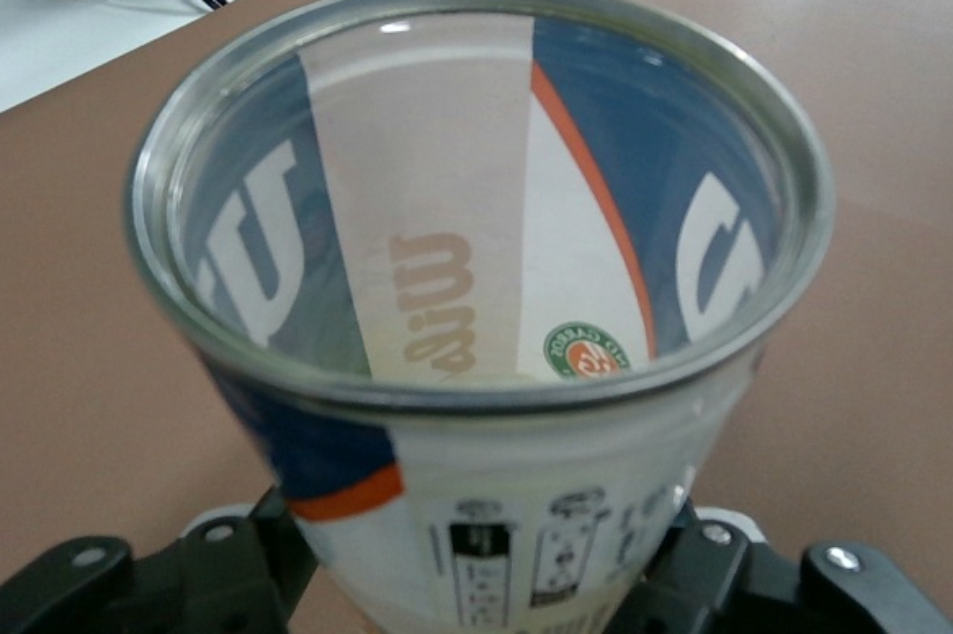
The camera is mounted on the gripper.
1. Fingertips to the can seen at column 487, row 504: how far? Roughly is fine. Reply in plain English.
Something like 9 centimetres.
